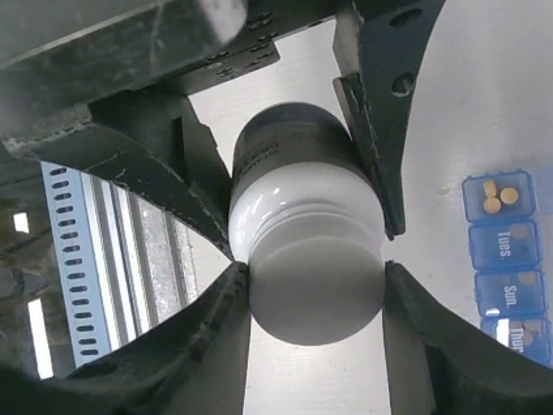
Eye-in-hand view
the point at (107, 131) distance from lens: 4.6 inches.
camera-to-point at (329, 375) distance: 13.8 inches.
farther from camera (the point at (301, 140) vs the point at (137, 329)): The point at (137, 329).
the point at (397, 136) depth value: 6.1 inches.
depth reading for the point at (395, 116): 5.9 inches.
the point at (451, 3) distance from viewpoint: 12.2 inches.
